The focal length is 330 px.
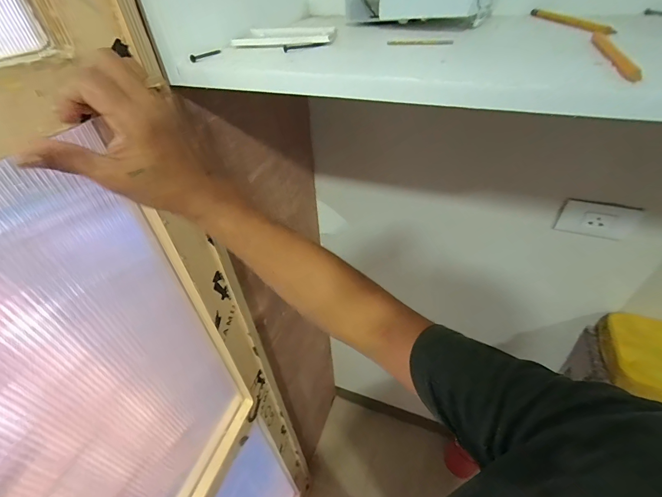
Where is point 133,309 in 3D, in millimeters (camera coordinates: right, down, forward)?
(-1248, 384, 2066)

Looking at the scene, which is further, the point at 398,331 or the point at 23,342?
the point at 23,342

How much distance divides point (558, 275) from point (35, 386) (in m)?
2.344

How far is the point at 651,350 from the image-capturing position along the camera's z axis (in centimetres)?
63.0

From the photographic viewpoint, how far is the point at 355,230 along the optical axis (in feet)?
2.877

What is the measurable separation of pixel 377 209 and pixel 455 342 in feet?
1.742

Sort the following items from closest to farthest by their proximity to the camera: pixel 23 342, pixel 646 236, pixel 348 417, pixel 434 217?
pixel 646 236 → pixel 434 217 → pixel 348 417 → pixel 23 342

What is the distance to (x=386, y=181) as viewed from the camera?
749 millimetres

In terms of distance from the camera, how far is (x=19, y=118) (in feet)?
0.783

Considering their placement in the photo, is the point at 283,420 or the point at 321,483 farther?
the point at 321,483

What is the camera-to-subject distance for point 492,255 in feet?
2.581

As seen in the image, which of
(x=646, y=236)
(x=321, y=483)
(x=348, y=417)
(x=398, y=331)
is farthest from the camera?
(x=348, y=417)

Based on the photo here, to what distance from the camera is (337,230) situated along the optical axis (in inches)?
35.08

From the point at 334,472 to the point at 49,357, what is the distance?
1.617m

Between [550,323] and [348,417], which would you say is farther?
[348,417]

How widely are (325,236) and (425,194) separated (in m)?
0.295

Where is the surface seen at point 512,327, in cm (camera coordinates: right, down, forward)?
(47.4, 20.5, 85.4)

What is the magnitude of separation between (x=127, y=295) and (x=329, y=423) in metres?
1.477

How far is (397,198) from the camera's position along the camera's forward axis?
777 millimetres

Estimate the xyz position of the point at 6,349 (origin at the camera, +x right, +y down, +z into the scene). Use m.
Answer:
(-1.645, 0.512, 1.661)

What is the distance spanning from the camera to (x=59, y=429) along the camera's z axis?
168.4cm

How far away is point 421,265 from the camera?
882 mm

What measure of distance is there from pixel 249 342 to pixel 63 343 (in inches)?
71.51
